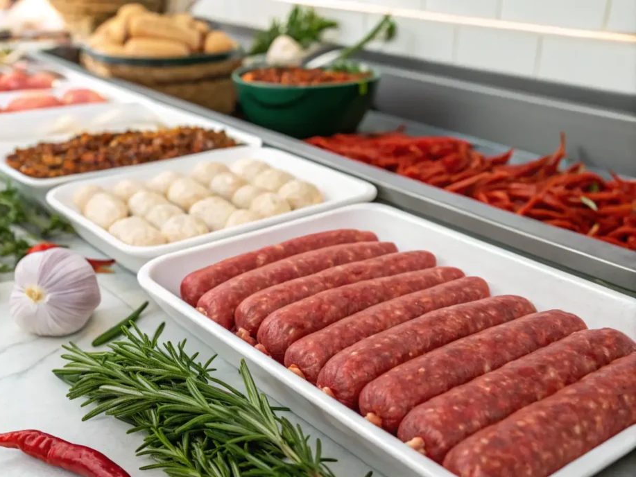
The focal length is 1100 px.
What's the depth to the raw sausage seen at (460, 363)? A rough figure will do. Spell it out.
six hundred sixty-five millimetres

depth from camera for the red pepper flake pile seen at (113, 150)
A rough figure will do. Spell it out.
nine hundred ninety millimetres

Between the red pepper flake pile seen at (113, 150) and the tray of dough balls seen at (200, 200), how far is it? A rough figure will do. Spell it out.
one hundred twenty-eight millimetres

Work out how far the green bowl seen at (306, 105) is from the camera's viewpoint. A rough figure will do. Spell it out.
one thousand seventy-one millimetres

